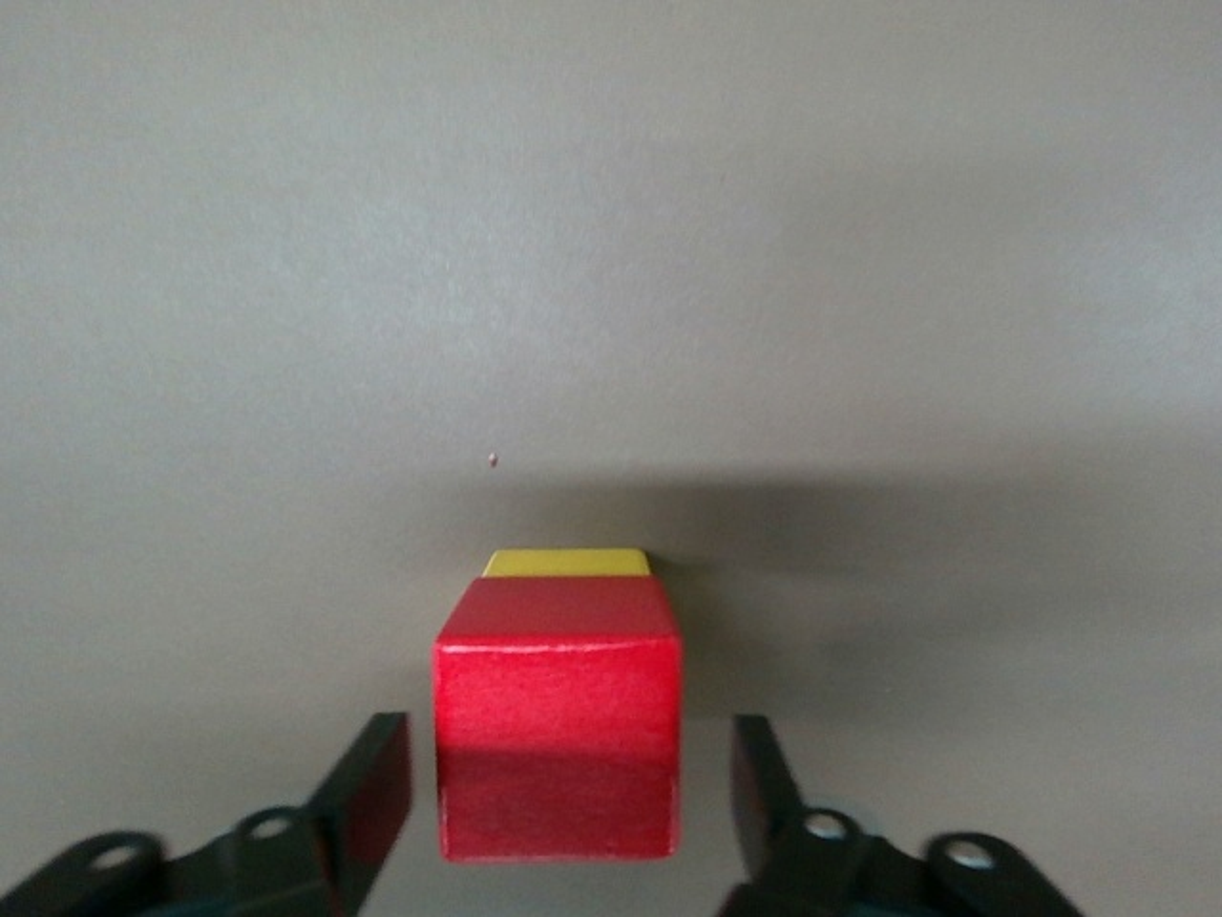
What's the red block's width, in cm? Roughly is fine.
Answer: roughly 5 cm
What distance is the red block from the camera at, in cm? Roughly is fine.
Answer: roughly 14 cm
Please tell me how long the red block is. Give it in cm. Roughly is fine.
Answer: roughly 6 cm
